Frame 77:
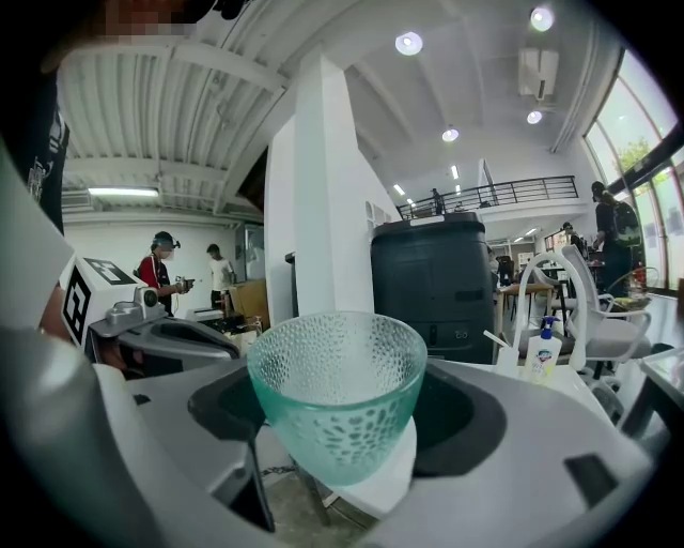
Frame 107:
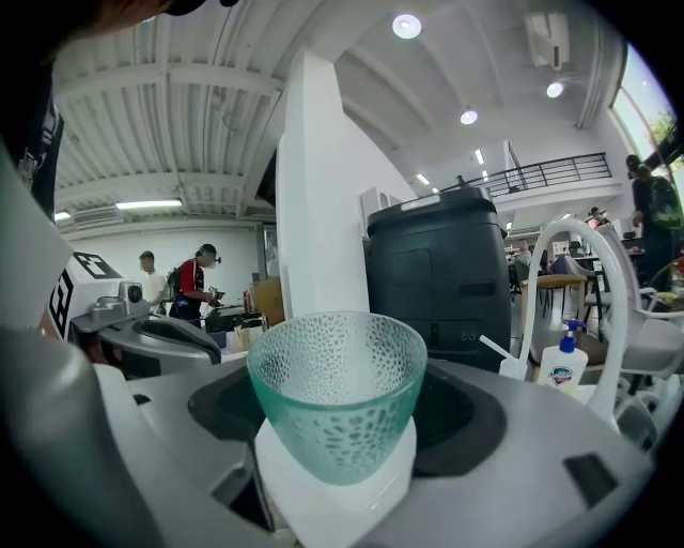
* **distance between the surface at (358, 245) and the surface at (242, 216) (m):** 3.4
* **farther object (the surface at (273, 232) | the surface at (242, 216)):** surface at (242, 216)
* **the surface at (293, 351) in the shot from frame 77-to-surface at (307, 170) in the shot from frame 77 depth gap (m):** 0.5
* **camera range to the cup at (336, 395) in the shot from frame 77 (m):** 0.1
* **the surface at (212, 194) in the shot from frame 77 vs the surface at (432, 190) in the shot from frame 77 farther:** surface at (432, 190) in the shot from frame 77
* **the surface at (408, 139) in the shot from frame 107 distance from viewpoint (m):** 3.6
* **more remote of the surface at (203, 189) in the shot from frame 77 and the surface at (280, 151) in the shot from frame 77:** surface at (203, 189) in the shot from frame 77
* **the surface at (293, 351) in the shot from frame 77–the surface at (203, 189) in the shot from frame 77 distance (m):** 3.5
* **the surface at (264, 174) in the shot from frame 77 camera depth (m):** 1.9
